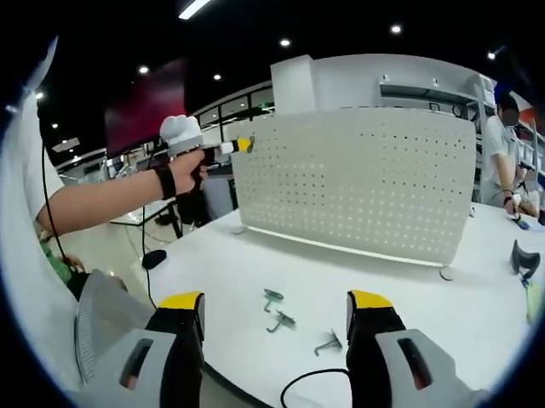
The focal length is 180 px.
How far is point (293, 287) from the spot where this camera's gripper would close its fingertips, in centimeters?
26.8

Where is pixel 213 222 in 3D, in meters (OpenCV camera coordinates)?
(-0.276, 0.055, 0.765)

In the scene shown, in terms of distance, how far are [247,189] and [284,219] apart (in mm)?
166

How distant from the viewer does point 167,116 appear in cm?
57.0

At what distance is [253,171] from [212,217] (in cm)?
227.9

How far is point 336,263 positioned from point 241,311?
0.260 metres

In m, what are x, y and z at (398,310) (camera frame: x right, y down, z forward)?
(0.238, 0.197, 0.249)

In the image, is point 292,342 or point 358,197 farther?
point 358,197

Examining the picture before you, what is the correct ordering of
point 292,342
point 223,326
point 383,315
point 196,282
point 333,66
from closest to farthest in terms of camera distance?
1. point 383,315
2. point 292,342
3. point 223,326
4. point 196,282
5. point 333,66

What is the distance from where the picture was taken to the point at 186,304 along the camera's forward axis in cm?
8.3

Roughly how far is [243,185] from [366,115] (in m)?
0.443

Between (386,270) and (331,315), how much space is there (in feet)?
0.632

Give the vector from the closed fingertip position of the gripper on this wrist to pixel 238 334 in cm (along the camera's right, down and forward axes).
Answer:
(-7.7, 16.7, 13.3)

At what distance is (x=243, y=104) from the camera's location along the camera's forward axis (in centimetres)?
378.2

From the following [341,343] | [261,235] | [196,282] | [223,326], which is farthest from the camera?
[261,235]

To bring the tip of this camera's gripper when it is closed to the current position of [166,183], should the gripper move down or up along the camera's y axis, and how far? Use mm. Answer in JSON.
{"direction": "up", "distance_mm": 98}

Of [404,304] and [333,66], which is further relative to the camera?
[333,66]

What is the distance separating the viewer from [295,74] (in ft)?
7.355

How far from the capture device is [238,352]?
0.733 feet

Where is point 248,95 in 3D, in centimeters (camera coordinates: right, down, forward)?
(-65.2, -272.5, 362.2)

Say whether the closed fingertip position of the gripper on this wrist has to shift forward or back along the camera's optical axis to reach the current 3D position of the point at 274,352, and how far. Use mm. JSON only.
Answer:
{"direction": "forward", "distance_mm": 95}

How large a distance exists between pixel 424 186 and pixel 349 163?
0.192 metres

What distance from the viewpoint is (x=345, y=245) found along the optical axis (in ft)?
1.535

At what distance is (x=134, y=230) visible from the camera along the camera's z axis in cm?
260.6

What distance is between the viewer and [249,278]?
1.350 ft

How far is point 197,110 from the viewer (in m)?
4.343
